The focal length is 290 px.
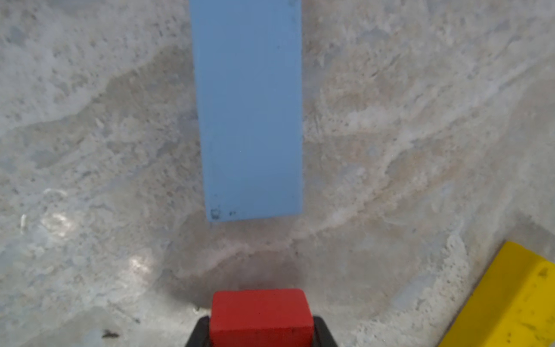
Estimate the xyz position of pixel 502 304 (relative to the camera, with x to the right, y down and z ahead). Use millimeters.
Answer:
(84, 46, 115)

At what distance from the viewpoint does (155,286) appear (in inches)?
3.91

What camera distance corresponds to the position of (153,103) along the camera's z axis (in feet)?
0.279

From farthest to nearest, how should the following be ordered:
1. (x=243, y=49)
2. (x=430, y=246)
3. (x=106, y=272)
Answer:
(x=430, y=246) > (x=106, y=272) > (x=243, y=49)

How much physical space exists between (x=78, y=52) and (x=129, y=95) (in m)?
0.017

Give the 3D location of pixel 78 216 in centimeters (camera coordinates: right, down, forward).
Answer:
(-6.3, 1.3, 8.9)

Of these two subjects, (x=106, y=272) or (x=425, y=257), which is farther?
(x=425, y=257)

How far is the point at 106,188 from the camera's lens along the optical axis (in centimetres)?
8.8

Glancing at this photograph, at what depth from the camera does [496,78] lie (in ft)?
0.347

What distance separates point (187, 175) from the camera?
9.2 cm

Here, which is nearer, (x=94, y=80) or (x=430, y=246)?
(x=94, y=80)

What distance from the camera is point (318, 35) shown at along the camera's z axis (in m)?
0.090

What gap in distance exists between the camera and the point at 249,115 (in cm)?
7.7

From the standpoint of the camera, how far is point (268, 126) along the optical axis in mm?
79

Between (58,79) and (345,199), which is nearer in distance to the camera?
(58,79)

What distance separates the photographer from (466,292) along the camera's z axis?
0.417ft

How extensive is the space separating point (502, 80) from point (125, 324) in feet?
0.513

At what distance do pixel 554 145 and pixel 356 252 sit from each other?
86mm

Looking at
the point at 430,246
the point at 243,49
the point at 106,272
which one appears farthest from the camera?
the point at 430,246

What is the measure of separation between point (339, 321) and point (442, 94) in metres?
0.088

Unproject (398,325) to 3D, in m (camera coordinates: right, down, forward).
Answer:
(0.050, 0.059, 0.124)

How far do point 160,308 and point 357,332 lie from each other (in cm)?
7.8

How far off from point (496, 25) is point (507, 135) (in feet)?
0.122
